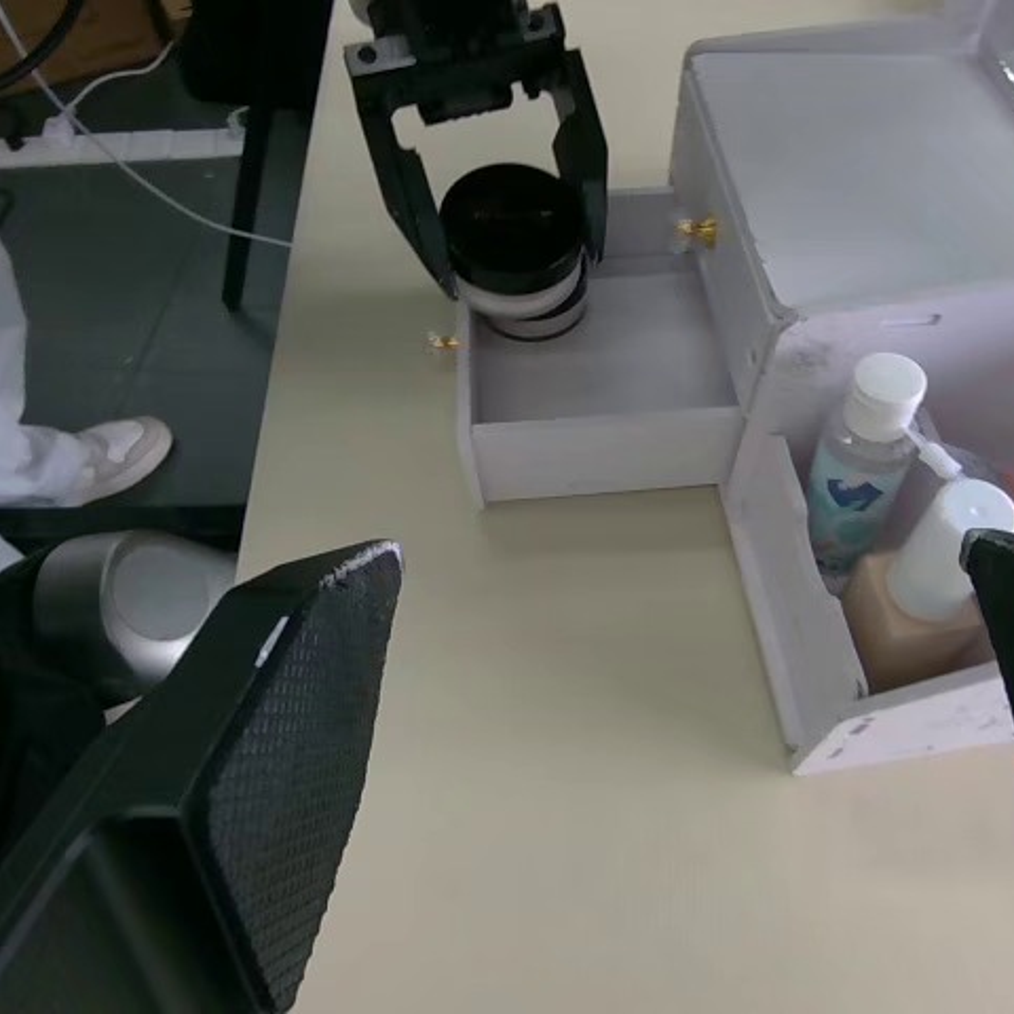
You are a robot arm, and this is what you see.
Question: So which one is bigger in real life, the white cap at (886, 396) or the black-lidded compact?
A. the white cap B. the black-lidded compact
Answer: B. the black-lidded compact

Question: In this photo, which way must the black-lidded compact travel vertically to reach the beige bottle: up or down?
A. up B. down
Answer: B. down

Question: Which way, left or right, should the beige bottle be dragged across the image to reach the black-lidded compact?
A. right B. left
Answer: B. left

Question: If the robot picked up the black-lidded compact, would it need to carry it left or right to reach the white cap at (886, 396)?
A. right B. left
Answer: A. right

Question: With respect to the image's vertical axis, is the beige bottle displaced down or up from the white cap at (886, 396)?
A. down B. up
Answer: A. down

